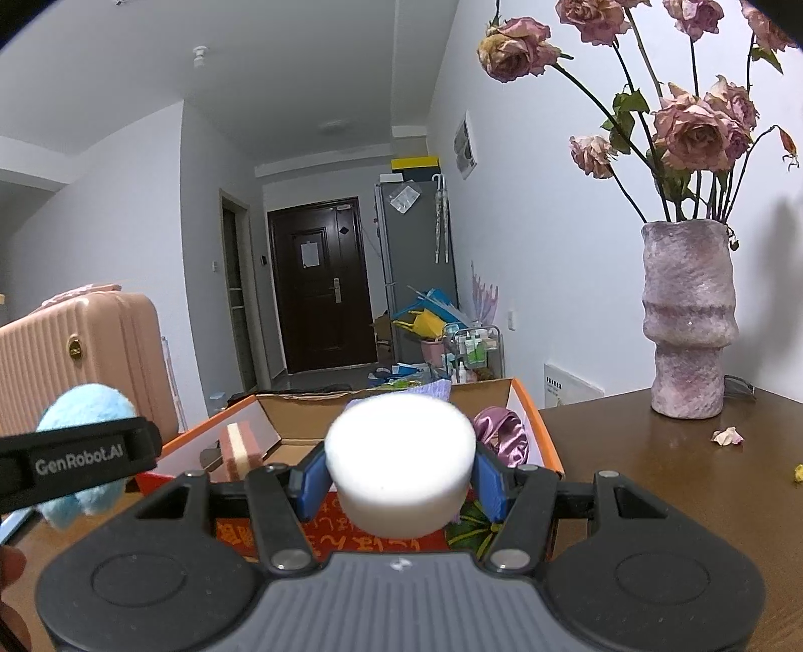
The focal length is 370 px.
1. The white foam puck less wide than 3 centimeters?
no
